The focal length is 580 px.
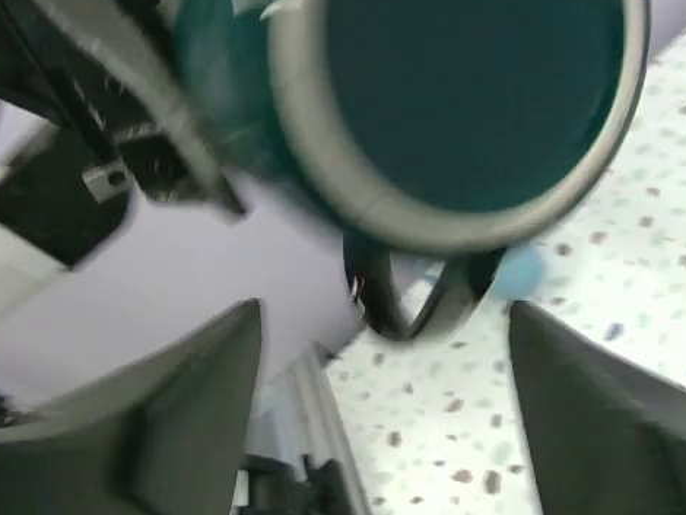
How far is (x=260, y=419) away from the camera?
0.808 metres

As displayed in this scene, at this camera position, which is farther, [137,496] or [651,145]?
[651,145]

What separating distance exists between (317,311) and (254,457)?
28.5 cm

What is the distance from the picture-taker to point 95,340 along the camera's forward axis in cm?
72.8

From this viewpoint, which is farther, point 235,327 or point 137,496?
point 235,327

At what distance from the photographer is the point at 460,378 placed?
60.5 centimetres

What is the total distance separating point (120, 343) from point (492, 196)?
714 mm

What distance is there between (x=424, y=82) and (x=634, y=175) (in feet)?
1.900

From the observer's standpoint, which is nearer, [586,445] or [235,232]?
[586,445]

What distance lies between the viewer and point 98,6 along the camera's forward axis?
15.9 centimetres

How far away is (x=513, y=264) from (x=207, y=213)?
352 mm

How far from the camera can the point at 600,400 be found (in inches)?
3.19

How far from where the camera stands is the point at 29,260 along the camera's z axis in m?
0.310

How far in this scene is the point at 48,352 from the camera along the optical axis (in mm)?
719

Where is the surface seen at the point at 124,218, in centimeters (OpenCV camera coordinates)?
(-11.3, -2.1, 30.7)

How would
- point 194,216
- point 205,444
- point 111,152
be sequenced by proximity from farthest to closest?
point 194,216 > point 111,152 > point 205,444

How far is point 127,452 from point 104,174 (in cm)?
16.0

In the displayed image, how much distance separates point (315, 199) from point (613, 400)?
5.7 cm

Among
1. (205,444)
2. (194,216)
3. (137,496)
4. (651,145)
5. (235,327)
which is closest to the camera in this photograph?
(137,496)

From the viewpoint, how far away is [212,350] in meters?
0.108

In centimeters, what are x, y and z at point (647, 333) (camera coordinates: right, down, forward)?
(26.7, 6.7, 48.4)

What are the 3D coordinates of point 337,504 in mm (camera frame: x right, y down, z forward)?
(-5, 259, 609)

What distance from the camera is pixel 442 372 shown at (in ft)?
2.058
